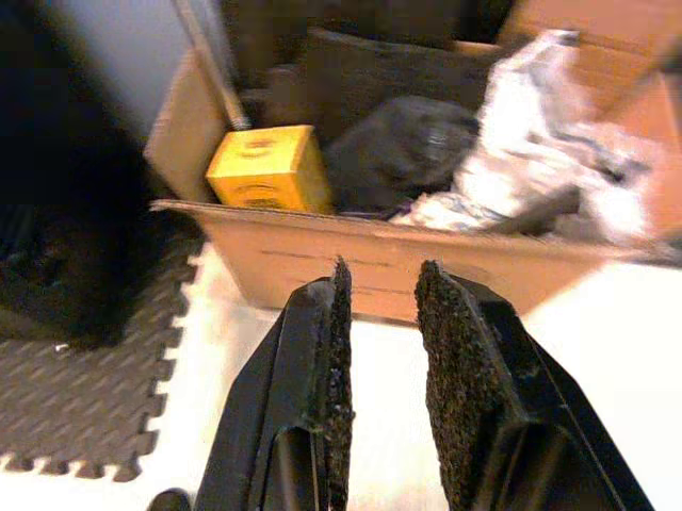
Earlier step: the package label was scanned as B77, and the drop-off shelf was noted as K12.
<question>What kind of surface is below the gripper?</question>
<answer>It is a pale, smooth floor, with a dark interlocking foam mat on the left.</answer>
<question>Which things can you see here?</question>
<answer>I can see a gripper's two black fingers, an open cardboard box, a yellow box, dark items, crumpled whitish plastic and a grey interlocking mat.</answer>
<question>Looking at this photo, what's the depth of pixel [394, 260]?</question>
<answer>It's about 459 mm away.</answer>
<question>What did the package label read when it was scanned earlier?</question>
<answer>The package label read B77.</answer>
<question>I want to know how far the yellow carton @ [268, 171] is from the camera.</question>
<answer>Roughly 428 mm from the viewpoint.</answer>
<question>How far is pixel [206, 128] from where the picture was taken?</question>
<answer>About 461 mm.</answer>
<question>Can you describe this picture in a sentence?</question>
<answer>A black two-fingered gripper points toward an open cardboard box on a pale floor, with a small yellow box, dark items and crumpled whitish plastic inside it.</answer>
